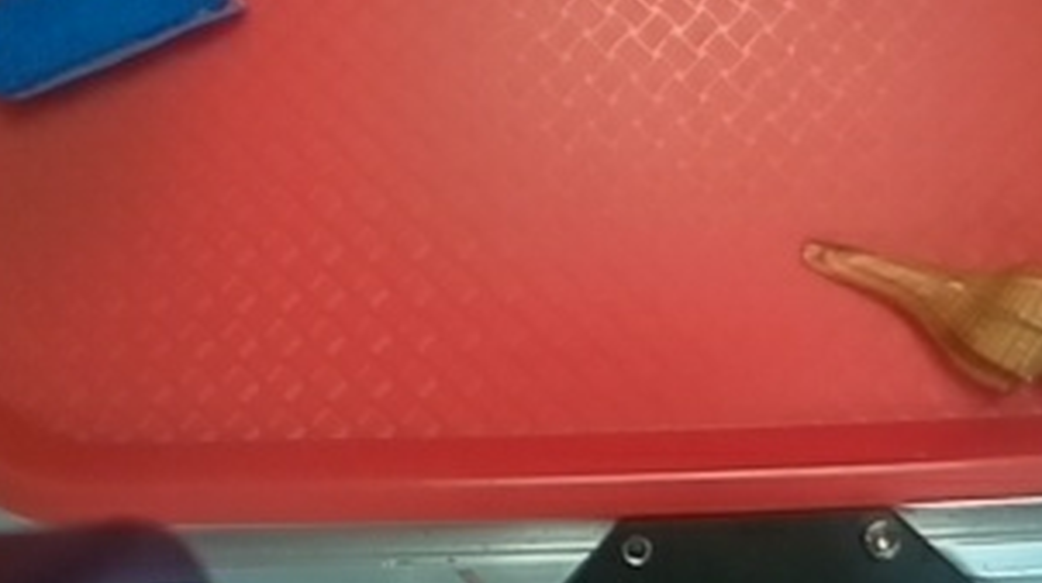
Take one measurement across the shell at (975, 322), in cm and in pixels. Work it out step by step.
Physical size ~ 2.6 cm
Opposite edges: (969, 377), (981, 271)
Size in pixels = sqrt((981 - 969)**2 + (377 - 271)**2) = 107 px
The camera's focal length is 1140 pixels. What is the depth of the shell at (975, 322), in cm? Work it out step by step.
Distance from the camera = focal length * physical size / size in pixels = 1140 * 2.6 / 107 = 27.7 cm
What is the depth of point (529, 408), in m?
0.291
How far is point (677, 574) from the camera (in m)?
0.273
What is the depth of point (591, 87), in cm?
29.6
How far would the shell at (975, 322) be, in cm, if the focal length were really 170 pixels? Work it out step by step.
Distance from the camera = focal length * physical size / size in pixels = 170 * 2.6 / 107 = 4.1 cm
